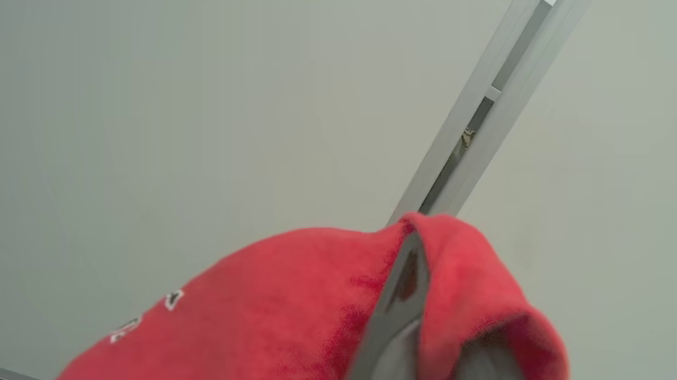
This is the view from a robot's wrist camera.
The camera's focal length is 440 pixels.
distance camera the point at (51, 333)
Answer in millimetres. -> Roughly 689 millimetres from the viewpoint.
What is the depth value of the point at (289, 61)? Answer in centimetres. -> About 56.7 centimetres.
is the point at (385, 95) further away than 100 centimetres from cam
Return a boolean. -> False
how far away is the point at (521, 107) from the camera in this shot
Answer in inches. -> I'd estimate 23.0 inches.
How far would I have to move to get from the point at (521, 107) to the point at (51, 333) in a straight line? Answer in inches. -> ~29.1 inches
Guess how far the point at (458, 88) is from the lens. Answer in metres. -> Approximately 0.580 metres.
